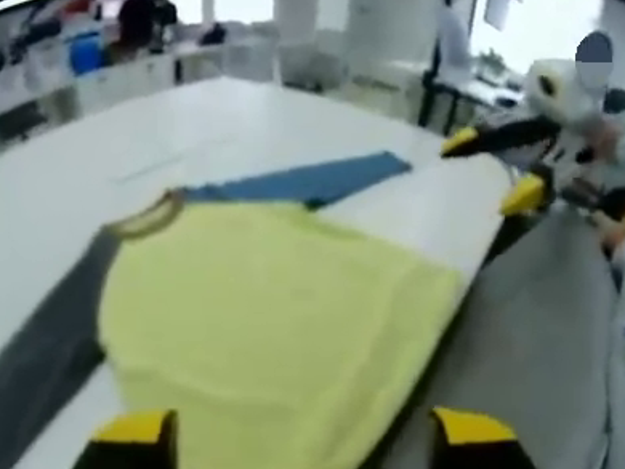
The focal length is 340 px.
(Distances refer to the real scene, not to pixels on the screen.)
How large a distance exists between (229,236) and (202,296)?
11.3 centimetres

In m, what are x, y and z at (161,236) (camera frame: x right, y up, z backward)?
(-0.206, 0.001, -0.434)

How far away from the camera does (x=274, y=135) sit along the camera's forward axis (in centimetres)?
76.1

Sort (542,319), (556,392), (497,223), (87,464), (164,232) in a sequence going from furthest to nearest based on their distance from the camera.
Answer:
1. (497,223)
2. (164,232)
3. (542,319)
4. (556,392)
5. (87,464)

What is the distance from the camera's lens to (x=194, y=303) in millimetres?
345

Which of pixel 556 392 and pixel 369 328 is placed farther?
pixel 369 328

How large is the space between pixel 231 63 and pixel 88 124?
1.778 m

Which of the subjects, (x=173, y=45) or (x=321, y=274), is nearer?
(x=321, y=274)

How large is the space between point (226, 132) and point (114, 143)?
0.281 m

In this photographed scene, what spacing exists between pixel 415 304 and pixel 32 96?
254.8 cm

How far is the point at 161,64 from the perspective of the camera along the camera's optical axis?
86.65 inches

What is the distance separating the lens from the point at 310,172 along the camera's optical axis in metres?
0.619

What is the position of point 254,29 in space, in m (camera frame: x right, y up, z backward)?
(-0.512, 1.908, -2.710)

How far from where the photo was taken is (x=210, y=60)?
2.379 m

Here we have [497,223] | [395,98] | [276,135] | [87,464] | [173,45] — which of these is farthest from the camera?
[395,98]

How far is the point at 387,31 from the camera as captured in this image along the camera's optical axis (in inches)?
168.40

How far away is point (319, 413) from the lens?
26.0cm

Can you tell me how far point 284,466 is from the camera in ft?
0.715

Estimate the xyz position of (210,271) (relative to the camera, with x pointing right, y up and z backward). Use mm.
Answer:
(-120, -42, -388)

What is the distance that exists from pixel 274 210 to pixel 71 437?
1.296ft

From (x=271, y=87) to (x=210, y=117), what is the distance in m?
0.416

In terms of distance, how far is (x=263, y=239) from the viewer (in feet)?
1.460

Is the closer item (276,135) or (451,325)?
(451,325)
